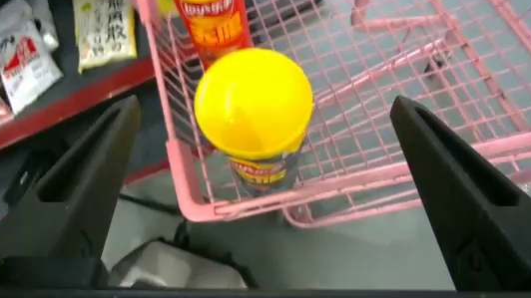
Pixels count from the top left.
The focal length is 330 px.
Width of the yellow lid at (254, 93) greater than 4 centimetres? Write 1 for yes and 0 for no. Answer: 1
